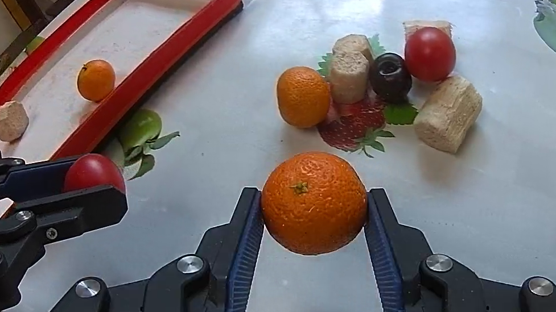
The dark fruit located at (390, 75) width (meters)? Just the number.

0.023

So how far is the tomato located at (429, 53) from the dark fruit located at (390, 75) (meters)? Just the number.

0.026

